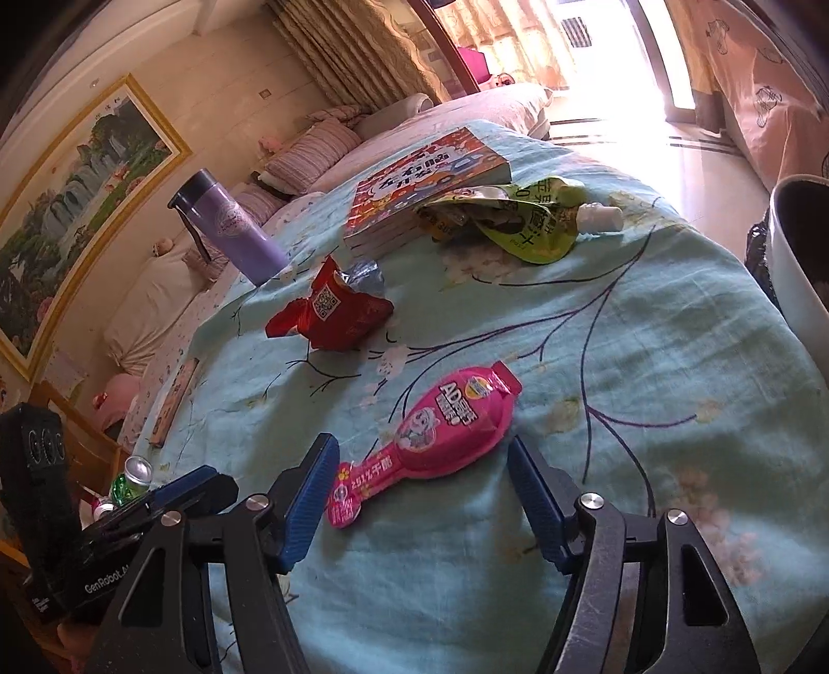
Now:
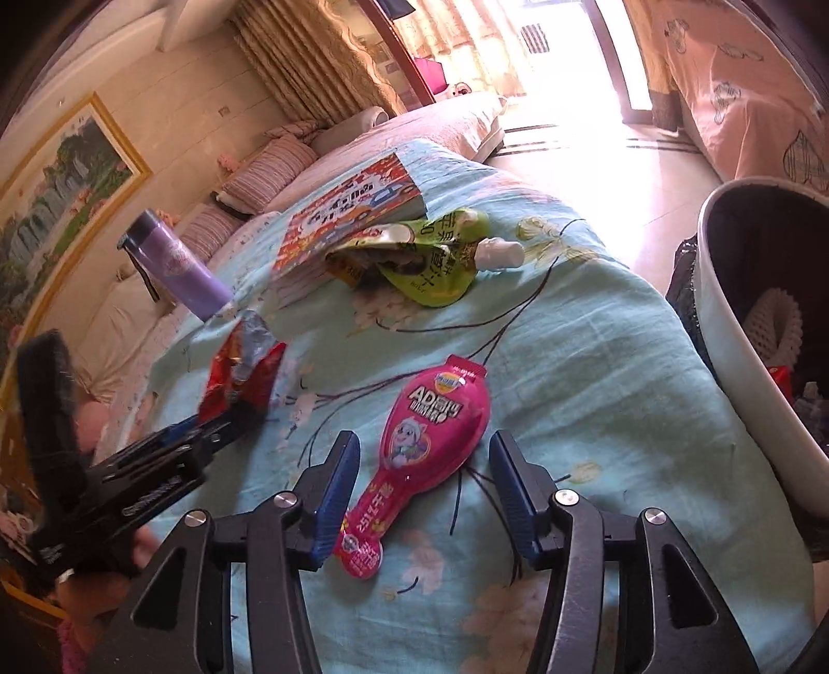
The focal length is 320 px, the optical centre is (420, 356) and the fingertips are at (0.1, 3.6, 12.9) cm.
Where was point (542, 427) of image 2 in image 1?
[665, 367]
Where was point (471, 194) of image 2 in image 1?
[553, 168]
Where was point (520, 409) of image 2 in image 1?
[641, 351]
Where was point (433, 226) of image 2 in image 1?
[529, 190]
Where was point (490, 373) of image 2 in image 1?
[604, 323]
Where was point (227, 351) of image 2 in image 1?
[311, 294]
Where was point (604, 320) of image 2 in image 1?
[705, 279]
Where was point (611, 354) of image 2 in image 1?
[717, 307]
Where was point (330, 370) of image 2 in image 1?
[424, 323]
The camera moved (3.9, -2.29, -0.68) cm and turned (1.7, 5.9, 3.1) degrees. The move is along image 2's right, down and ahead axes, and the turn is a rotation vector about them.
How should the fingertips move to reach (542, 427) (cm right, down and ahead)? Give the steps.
In image 1: (665, 367)
Lens distortion: too large to triangulate
Estimated depth ≈ 11.4 cm
Right of the camera ≈ 4.6 cm
Down from the camera ≈ 2.7 cm
From the fingertips = (right, down, depth) - fingertips = (4.6, 2.7, 11.4) - (0.1, 3.6, 12.9) = (4.5, -0.9, -1.5) cm
Would the fingertips close on that exact spot? maybe
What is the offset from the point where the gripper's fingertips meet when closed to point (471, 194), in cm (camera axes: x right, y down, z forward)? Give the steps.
In image 1: (553, 168)
Lens distortion: too large to triangulate
Estimated depth ≈ 24.1 cm
Right of the camera ≈ 4.2 cm
Down from the camera ≈ -13.5 cm
From the fingertips = (right, down, depth) - fingertips = (4.2, -13.5, 24.1) - (0.1, 3.6, 12.9) = (4.1, -17.1, 11.2) cm
Would the fingertips close on that exact spot? no
